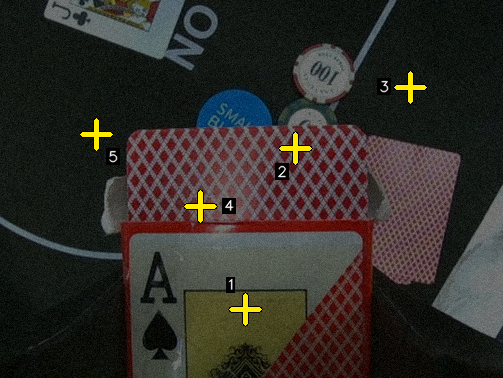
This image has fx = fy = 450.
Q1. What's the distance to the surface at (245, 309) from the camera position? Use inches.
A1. 4.4

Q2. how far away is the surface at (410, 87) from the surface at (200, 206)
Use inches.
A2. 8.8

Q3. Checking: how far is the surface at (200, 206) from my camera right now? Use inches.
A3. 4.5

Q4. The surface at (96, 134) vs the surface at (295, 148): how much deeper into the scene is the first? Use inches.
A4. 7.6

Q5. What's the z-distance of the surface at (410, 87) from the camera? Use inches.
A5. 11.5

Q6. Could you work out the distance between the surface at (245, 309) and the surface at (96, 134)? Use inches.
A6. 9.1

